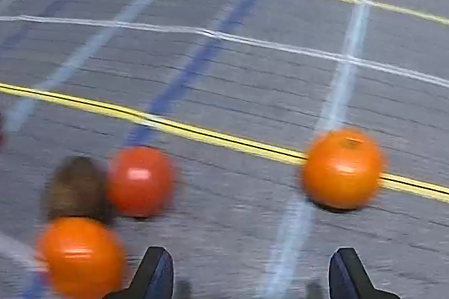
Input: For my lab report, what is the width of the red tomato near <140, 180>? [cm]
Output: ~3.3 cm
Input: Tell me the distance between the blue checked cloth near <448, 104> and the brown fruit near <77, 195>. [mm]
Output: ~234 mm
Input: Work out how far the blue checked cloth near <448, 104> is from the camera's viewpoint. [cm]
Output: ~24.8 cm
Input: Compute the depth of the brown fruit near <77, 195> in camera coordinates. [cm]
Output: ~17.0 cm
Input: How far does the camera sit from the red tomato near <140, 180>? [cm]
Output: ~18.0 cm
